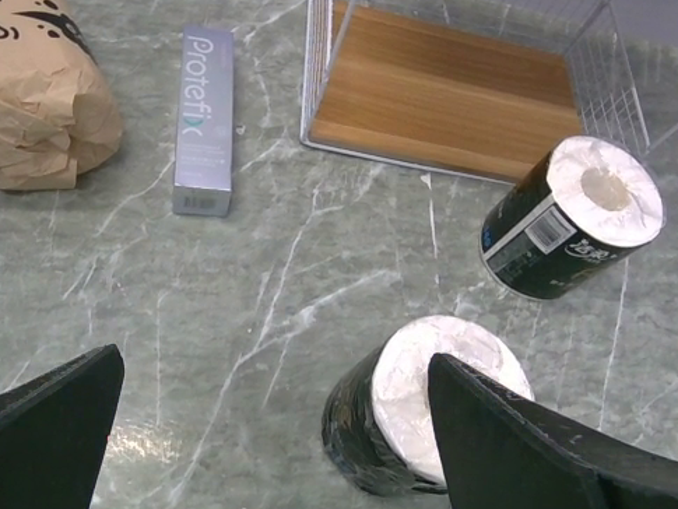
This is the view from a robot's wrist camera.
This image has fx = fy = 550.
object width the black-wrapped paper towel roll at pixel 586,207 (inches) = 4
